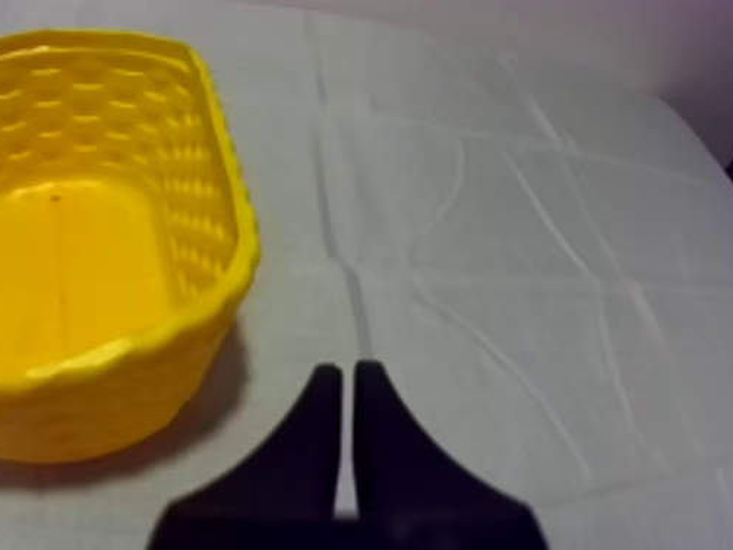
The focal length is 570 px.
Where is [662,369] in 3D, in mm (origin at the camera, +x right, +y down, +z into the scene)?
(220, 70, 379)

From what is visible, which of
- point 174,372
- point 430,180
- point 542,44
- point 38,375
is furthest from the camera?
point 542,44

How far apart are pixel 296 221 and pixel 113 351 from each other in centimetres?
22.2

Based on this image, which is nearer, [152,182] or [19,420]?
[19,420]

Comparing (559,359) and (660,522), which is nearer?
(660,522)

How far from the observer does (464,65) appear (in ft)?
1.944

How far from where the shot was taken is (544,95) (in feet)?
1.987

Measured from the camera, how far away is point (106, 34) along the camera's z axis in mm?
276

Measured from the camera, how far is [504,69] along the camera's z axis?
0.616 metres

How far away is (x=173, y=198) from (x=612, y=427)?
0.305 meters

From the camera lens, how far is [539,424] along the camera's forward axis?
0.319 m

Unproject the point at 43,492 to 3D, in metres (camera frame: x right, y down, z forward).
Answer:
(-0.149, 0.100, 0.218)

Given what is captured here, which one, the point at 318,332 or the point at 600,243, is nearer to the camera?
the point at 318,332

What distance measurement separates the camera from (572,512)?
11.22 inches

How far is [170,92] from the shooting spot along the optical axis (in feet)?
0.994

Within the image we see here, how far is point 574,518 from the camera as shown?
11.14 inches

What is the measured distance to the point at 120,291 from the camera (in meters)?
0.296

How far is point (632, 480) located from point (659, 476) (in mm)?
24

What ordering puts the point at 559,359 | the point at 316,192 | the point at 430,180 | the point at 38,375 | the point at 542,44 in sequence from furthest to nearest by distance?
1. the point at 542,44
2. the point at 430,180
3. the point at 316,192
4. the point at 559,359
5. the point at 38,375

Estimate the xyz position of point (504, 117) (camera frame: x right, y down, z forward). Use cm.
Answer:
(13.6, -15.6, 53.9)

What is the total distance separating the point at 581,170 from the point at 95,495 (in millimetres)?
489

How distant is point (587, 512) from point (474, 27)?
0.559m

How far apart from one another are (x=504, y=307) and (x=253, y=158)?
205 millimetres
